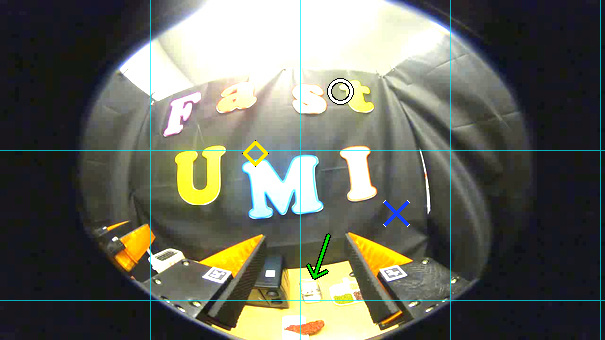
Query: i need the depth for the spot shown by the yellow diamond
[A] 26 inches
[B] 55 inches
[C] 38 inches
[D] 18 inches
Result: A
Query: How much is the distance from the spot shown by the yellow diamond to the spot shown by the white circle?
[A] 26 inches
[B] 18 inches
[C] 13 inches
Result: A
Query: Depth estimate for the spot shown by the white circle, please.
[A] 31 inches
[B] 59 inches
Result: A
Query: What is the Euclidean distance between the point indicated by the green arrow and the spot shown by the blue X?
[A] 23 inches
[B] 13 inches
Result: A
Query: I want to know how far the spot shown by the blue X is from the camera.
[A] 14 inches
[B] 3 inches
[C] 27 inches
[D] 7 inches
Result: C
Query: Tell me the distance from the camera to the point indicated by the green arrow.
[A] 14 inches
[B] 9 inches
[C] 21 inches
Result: C
